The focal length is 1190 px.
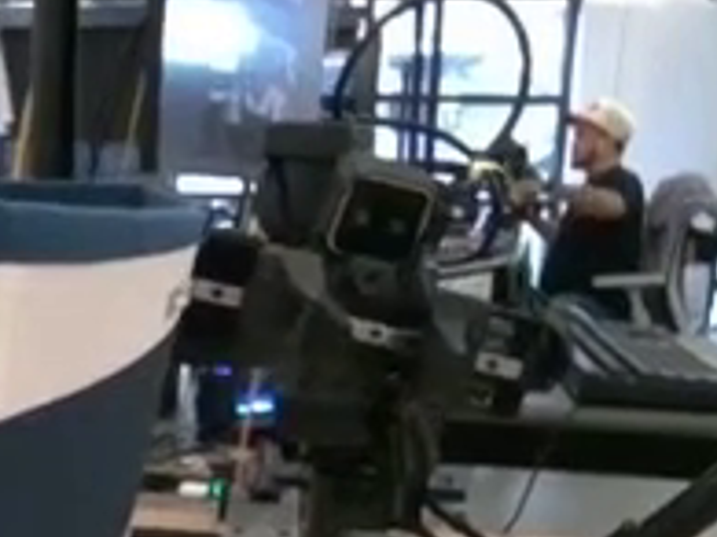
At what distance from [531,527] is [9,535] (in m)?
0.89

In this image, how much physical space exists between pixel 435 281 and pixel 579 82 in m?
5.60

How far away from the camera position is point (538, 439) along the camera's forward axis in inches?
47.31

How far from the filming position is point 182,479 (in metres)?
0.91

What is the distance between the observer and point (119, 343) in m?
0.27

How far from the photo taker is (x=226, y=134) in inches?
54.30

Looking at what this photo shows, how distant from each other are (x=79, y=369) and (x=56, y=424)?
13 mm

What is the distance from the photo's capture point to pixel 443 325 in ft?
1.99

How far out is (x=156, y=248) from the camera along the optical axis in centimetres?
28.3

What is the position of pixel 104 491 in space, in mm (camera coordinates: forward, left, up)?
(286, 62, -54)

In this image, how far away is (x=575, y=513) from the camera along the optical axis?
1.11 m

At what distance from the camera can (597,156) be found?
5123mm

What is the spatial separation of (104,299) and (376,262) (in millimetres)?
387

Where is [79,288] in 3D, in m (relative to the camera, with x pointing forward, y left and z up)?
(0.229, 0.054, -0.003)

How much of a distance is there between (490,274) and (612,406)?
571 mm

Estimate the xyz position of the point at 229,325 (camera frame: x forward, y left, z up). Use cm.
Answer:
(60.3, 6.5, -2.8)

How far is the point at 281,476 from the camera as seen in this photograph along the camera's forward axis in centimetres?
79.9

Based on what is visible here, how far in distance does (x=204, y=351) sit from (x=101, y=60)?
0.80 m
